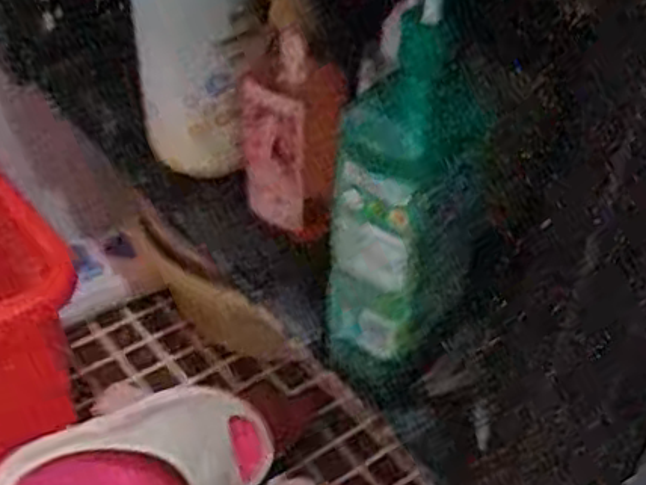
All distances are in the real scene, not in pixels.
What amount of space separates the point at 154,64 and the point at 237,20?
0.13 metres

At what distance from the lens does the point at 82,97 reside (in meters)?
0.85

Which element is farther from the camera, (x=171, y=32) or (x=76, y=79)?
(x=76, y=79)

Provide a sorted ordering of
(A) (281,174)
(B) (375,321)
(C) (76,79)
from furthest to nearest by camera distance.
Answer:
(C) (76,79) → (A) (281,174) → (B) (375,321)

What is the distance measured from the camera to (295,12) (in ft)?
2.10

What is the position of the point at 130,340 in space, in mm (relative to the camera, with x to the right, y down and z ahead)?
(-238, 123, 1122)

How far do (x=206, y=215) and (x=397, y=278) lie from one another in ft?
1.02

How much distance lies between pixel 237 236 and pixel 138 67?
166 mm

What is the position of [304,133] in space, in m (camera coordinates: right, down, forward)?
(-0.013, -0.080, 0.684)

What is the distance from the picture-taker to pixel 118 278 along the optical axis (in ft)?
3.73

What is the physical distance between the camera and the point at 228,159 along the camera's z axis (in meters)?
0.75

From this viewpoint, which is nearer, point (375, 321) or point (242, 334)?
point (375, 321)

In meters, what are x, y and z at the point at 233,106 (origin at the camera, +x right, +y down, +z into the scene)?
(-0.067, -0.101, 0.696)

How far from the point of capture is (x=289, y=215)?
748 millimetres

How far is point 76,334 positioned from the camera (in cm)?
113.6

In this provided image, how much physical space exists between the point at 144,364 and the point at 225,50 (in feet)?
1.79

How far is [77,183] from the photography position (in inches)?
38.60

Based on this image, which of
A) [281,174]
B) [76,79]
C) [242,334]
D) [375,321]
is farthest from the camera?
[242,334]

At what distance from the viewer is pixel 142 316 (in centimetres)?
116.5

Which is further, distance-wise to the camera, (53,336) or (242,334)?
(242,334)

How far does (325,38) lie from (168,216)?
286mm

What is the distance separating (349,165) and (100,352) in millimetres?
694

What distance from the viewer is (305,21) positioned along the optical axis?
620 mm
